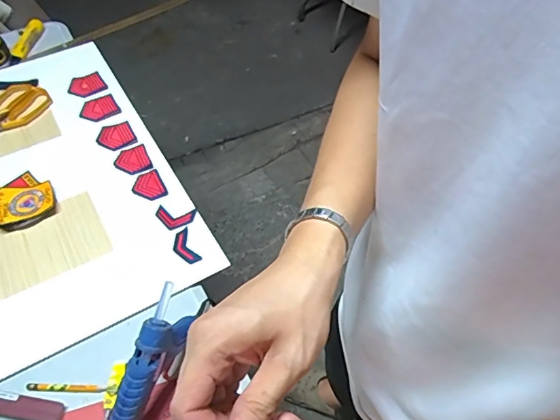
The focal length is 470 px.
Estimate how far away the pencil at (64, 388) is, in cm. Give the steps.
Opposite edges: (26, 387), (110, 389)
Real size across the line of sight ≈ 10.8 cm
Apparent size = √((110 - 26)² + (389 - 387)²) = 84 px
Depth = focal length × real size / apparent size = 470 × 10.8 / 84 = 60.4 cm
